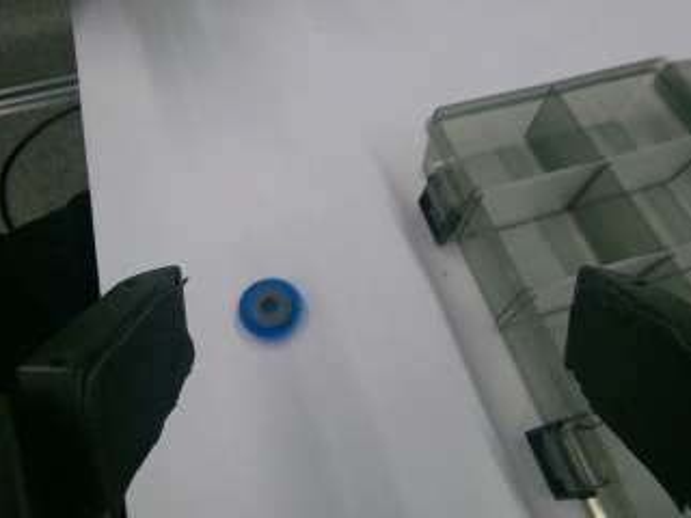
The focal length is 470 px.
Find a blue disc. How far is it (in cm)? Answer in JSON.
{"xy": [268, 301], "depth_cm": 21.5}
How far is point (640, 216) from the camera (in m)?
0.197
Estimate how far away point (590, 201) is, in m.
0.225
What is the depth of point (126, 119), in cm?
27.0
